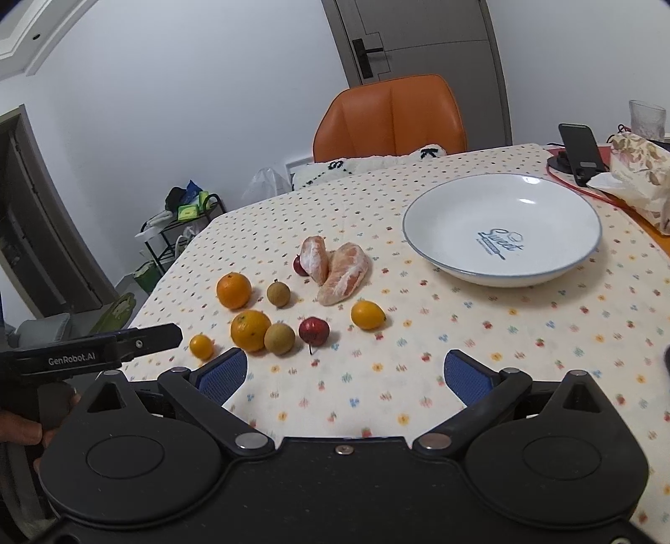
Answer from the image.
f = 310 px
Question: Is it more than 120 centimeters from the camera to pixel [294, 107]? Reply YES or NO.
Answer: YES

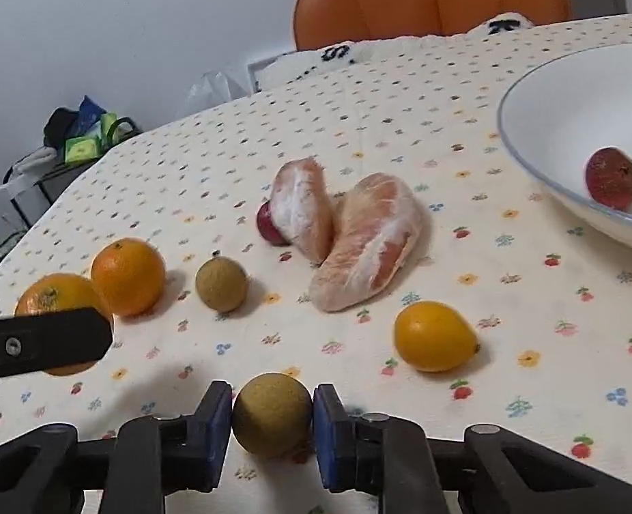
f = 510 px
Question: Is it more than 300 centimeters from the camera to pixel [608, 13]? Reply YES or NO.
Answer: NO

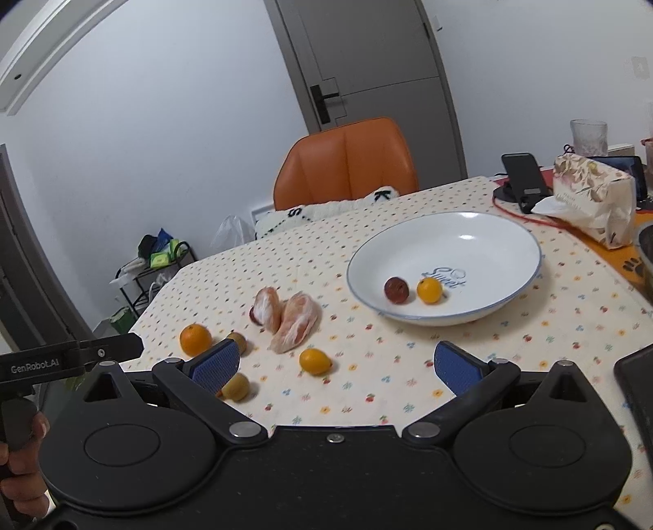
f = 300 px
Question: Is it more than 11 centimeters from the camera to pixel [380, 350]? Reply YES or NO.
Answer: YES

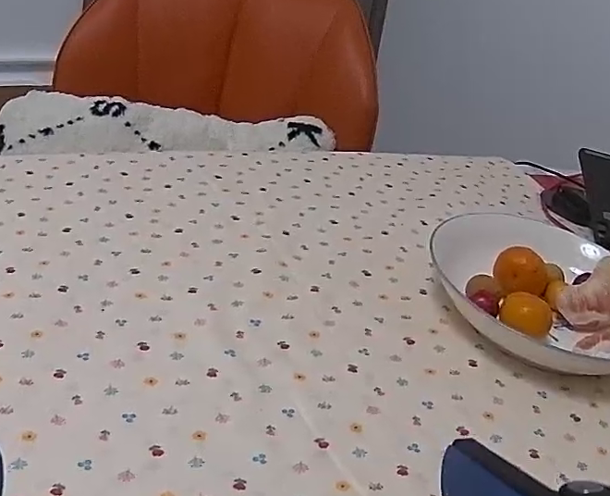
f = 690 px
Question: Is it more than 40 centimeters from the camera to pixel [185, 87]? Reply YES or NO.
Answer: YES

